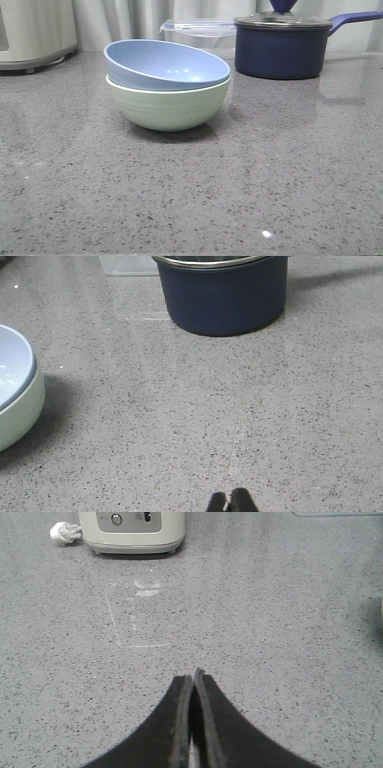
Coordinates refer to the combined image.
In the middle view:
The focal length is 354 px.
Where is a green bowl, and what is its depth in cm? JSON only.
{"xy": [20, 416], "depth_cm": 30.1}
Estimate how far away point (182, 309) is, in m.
0.422
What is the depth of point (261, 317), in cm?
42.6
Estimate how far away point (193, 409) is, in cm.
34.7
